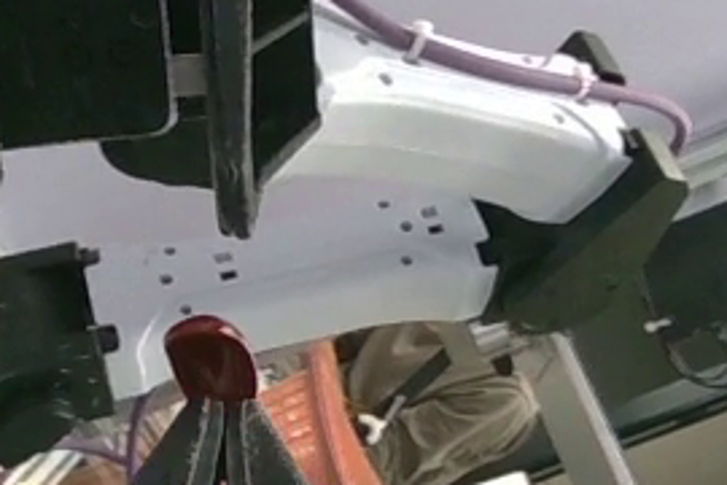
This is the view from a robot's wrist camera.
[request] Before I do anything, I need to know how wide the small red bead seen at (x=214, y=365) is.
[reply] 1.1 centimetres
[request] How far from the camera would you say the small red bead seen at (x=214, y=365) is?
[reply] 14.1 centimetres
